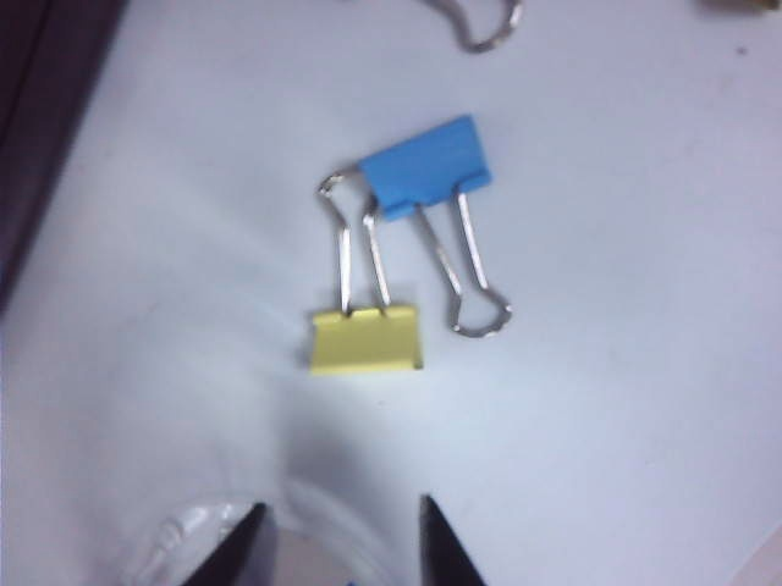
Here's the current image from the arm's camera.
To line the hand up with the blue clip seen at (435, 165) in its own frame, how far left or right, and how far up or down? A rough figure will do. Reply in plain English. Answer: You'd move 2cm to the right and 5cm up.
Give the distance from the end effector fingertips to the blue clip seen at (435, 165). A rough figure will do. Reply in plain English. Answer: About 7cm.
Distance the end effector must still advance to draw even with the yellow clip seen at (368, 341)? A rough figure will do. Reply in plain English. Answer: Around 4cm to go.
